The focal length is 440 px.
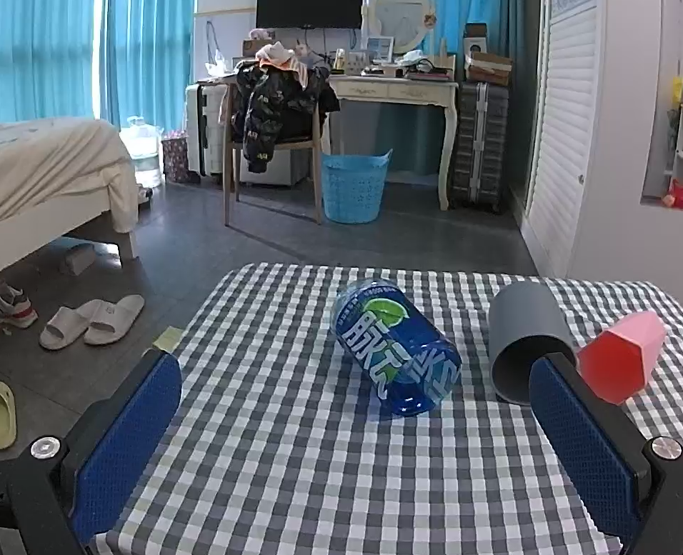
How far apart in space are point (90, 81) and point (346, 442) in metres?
3.760

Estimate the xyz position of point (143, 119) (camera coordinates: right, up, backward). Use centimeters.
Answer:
(-164.1, 125.5, -317.8)

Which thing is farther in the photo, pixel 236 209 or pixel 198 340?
pixel 236 209

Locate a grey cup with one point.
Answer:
(524, 339)

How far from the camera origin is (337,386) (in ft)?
1.157

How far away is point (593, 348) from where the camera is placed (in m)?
0.323

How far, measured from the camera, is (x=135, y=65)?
118.22 inches

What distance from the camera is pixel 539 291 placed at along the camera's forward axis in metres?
0.365

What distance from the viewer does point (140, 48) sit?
293.1 cm

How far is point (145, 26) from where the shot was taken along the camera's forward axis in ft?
9.334

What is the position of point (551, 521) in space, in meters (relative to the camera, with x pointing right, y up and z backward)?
(0.129, -0.158, -0.224)

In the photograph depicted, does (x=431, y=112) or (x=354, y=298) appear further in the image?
(x=431, y=112)

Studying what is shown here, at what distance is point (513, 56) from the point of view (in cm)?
223.1

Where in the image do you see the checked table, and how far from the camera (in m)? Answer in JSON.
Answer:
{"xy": [370, 471], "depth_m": 0.273}

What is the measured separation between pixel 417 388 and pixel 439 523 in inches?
4.03

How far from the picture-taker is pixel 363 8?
233.6 cm

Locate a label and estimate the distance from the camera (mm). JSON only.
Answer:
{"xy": [396, 347], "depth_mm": 301}

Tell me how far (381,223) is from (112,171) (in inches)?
51.23

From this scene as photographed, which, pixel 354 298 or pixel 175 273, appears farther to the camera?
pixel 175 273

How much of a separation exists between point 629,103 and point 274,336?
1.182m

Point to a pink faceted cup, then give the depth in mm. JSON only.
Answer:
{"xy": [619, 356], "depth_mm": 303}
